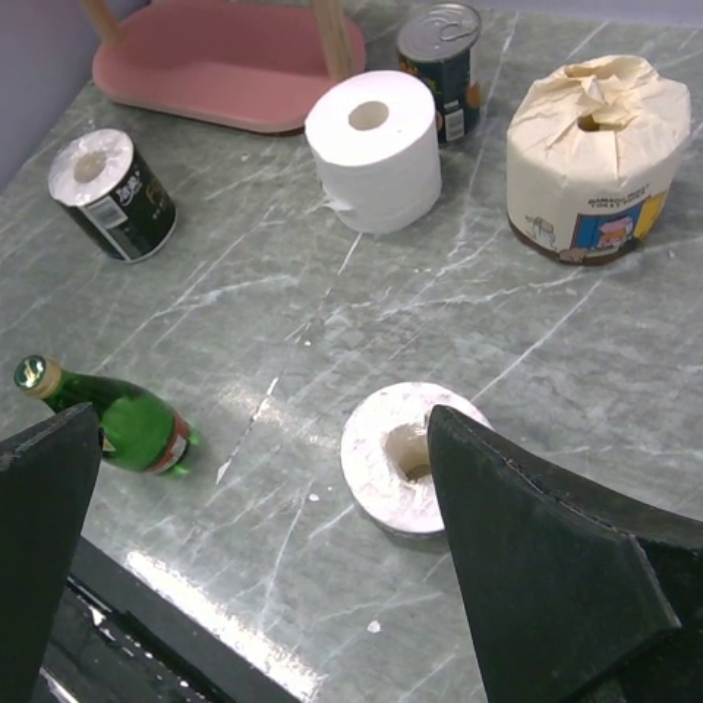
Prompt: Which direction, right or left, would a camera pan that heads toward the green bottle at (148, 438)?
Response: left

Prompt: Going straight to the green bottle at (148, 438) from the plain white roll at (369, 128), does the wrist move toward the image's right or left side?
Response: left

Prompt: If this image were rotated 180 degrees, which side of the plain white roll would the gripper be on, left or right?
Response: right

